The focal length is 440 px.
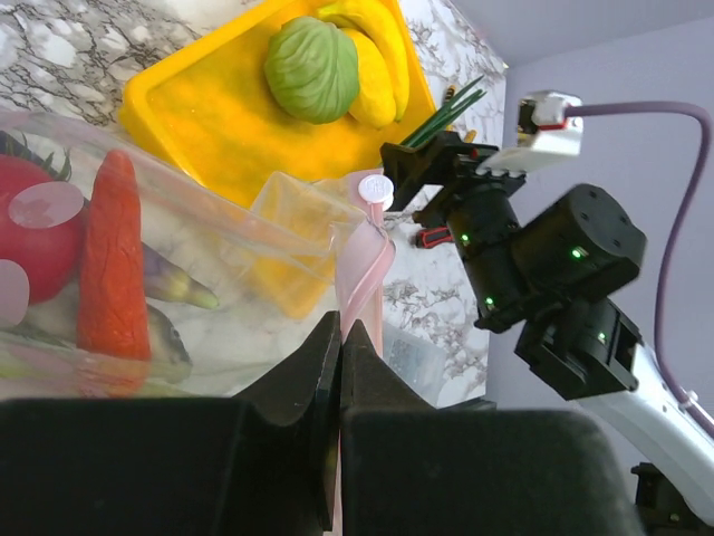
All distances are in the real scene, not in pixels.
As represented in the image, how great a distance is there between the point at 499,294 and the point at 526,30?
0.73 meters

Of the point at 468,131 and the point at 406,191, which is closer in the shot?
the point at 406,191

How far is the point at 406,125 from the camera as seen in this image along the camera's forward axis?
62.9 centimetres

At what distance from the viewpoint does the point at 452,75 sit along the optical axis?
764mm

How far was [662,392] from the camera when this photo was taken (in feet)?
1.12

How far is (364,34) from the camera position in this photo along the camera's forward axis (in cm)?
50.6

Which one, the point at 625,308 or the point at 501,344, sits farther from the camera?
the point at 501,344

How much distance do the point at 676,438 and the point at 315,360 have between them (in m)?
0.37

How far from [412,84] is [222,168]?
0.30 meters

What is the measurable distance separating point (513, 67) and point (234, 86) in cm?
76.0

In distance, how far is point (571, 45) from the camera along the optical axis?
0.87 m

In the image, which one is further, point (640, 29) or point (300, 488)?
point (640, 29)

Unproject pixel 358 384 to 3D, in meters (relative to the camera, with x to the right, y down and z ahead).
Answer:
(0.000, 0.022, 0.087)

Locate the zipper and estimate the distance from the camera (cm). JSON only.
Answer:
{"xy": [370, 264], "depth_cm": 14.9}

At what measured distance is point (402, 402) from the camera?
7.8 centimetres

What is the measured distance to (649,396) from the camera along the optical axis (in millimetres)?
335

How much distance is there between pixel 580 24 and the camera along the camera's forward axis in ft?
2.63

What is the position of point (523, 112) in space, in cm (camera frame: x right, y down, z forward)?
(12.2, -12.0, 32.4)
